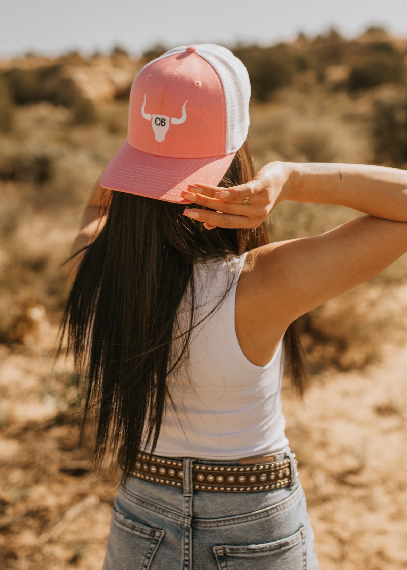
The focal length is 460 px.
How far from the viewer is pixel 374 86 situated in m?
20.7

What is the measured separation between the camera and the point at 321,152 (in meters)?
9.54

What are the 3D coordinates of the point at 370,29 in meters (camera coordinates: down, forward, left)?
(-18.47, 33.82, -12.07)

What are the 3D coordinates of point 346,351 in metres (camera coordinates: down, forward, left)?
(0.61, 4.09, -1.30)

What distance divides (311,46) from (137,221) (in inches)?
1500

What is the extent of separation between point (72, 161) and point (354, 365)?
6196 millimetres

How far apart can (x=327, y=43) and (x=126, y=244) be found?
123 feet

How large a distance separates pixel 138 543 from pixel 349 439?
246 centimetres

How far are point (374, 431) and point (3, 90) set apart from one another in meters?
16.3

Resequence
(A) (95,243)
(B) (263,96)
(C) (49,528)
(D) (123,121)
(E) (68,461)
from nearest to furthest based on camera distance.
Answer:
(A) (95,243), (C) (49,528), (E) (68,461), (D) (123,121), (B) (263,96)

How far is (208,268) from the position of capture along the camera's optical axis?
90 centimetres

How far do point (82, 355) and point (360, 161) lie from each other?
380 inches

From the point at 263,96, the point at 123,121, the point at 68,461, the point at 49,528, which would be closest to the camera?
the point at 49,528

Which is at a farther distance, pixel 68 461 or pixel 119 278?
pixel 68 461

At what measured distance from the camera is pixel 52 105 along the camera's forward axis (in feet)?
71.5

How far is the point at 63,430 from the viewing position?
3.07m

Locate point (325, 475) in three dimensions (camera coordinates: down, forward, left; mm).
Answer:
(1173, 2731, -750)

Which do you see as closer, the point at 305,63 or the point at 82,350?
the point at 82,350

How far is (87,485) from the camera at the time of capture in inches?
104

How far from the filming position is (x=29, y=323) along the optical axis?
14.0ft

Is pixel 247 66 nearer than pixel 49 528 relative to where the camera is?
No

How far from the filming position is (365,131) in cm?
1161

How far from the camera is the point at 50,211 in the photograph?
7.05 meters
